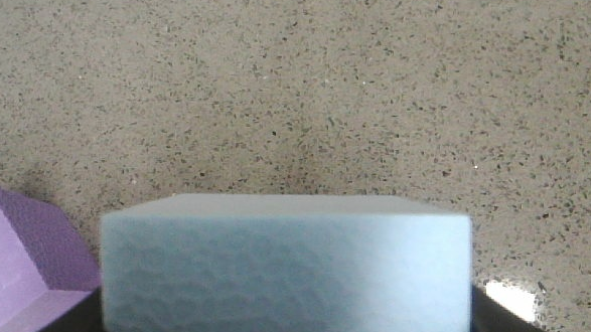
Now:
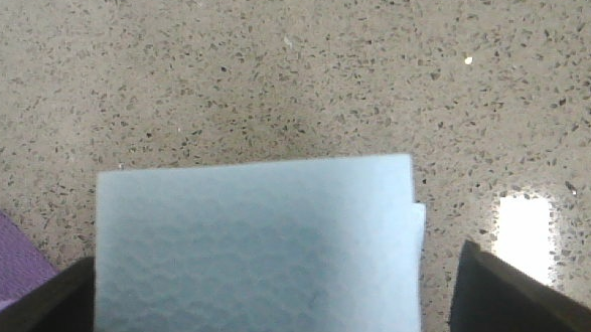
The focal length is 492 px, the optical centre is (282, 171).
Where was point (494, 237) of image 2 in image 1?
hidden
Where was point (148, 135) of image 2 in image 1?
[201, 174]
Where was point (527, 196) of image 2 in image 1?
[505, 287]
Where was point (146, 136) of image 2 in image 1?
[199, 175]
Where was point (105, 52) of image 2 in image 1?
[179, 100]
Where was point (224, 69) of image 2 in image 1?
[274, 133]
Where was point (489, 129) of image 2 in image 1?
[483, 226]
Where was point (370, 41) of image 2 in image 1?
[397, 135]
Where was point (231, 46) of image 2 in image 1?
[283, 116]
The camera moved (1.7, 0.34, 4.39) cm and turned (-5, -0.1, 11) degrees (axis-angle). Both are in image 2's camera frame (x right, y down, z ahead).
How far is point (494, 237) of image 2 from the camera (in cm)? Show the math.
Same point in image 1: hidden, so can't triangulate
Depth ≈ 19.6 cm
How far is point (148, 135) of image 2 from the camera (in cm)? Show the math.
Same point in image 1: (201, 174)
Lens distortion: small
Without the rotation = (201, 174) rotated by (5, 0.1, -11) degrees = (200, 147)
Parallax in x = 200 - 148 = 52 px
Pixels from centre = 200 - 282 = -82 px
Depth = (focal length × move right - pixels from centre × move ahead) / parallax = (492 × 1.7 - (-82) × 4.39) / 52 = (836.4 - (-359.98)) / 52 = 1196.38 / 52 = 23.0 cm
